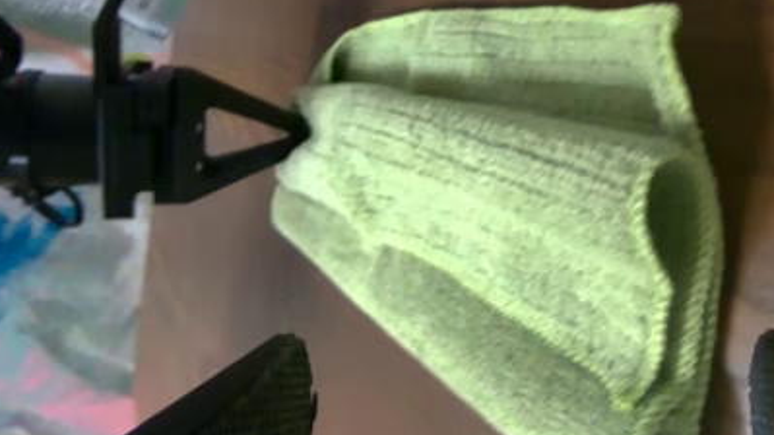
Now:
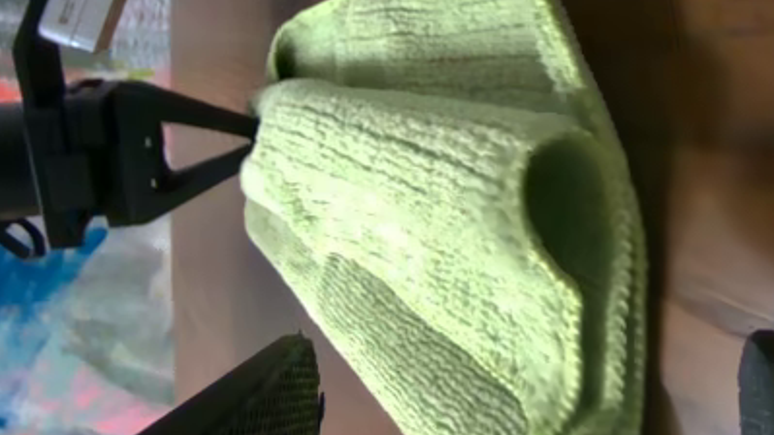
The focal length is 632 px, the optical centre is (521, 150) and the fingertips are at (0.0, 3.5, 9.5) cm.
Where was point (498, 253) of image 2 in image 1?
[607, 247]
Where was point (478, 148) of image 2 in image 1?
[604, 160]
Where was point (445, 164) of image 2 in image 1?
[568, 170]
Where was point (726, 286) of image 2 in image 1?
out of view
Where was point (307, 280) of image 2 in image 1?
[353, 269]
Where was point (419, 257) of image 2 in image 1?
[497, 251]
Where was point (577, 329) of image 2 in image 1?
[665, 313]
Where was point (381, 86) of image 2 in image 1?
[461, 98]
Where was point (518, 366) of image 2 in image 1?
[596, 346]
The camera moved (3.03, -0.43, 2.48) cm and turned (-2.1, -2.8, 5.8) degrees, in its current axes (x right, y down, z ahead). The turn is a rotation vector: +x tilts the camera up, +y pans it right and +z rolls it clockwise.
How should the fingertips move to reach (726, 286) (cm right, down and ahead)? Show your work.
Same point in image 1: out of view, so can't triangulate
Depth ≈ 9.9 cm
Right of the camera = (x - centre x) · depth / focal length = (726 - 521) · 9.9 / 632 = 3.2 cm
Down from the camera = (y - centre y) · depth / focal length = (286 - 150) · 9.9 / 632 = 2.1 cm
Offset = (right, down, depth) - fingertips = (3.2, 2.1, 9.9) - (0.0, 3.5, 9.5) = (3.2, -1.4, 0.4) cm
Between the fingers? maybe
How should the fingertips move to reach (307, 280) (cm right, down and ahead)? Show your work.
Same point in image 1: (353, 269)
Lens distortion: small
With the camera's turn undone = (353, 269) rotated by (2.1, 2.8, -5.8) degrees = (398, 259)
Parallax in x = 398 - 307 = 91 px
Pixels from centre = 398 - 521 = -123 px
Depth = (focal length · move right - pixels from centre · move ahead) / parallax = (632 · 3.03 - (-123) · 2.48) / 91 = (1914.96 - (-305.04)) / 91 = 2220 / 91 = 24.4 cm
Right of the camera = (x - centre x) · depth / focal length = (307 - 521) · 24.4 / 632 = -8.3 cm
Down from the camera = (y - centre y) · depth / focal length = (280 - 150) · 24.4 / 632 = 5.0 cm
Offset = (right, down, depth) - fingertips = (-8.3, 5.0, 24.4) - (0.0, 3.5, 9.5) = (-8.3, 1.5, 14.9) cm
Between the fingers? no
